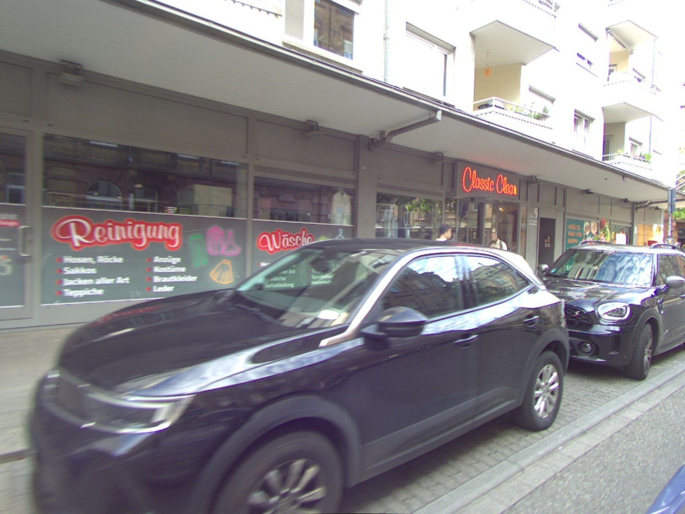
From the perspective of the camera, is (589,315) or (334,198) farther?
(334,198)

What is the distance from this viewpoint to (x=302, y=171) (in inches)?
315

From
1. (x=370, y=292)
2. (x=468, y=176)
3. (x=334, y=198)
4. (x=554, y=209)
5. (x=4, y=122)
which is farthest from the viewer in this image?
(x=554, y=209)

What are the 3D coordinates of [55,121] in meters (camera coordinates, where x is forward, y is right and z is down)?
(5.68, -3.74, -1.71)

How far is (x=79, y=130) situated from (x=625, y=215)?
1965cm

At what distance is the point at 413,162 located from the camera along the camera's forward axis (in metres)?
9.79

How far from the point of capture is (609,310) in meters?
4.78

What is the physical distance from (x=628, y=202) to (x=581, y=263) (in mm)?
13743

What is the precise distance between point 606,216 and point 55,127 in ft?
58.8

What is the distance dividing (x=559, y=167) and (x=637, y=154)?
544 centimetres

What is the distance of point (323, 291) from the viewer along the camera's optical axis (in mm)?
3944

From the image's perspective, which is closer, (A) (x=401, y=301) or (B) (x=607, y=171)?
(A) (x=401, y=301)

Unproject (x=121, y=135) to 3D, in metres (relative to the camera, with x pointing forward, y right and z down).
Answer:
(6.14, -3.13, -1.66)

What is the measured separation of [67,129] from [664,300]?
26.3ft

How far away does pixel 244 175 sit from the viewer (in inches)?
294

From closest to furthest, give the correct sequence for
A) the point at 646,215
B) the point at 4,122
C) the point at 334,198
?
1. the point at 4,122
2. the point at 334,198
3. the point at 646,215

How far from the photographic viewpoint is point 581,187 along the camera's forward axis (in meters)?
14.9

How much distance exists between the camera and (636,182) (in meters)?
14.4

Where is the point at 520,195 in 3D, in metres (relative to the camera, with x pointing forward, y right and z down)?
(12.65, 5.40, -1.79)

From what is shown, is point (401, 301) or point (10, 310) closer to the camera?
point (401, 301)

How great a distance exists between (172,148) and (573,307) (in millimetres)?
5988

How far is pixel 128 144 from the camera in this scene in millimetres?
6184

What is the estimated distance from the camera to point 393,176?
30.7 ft
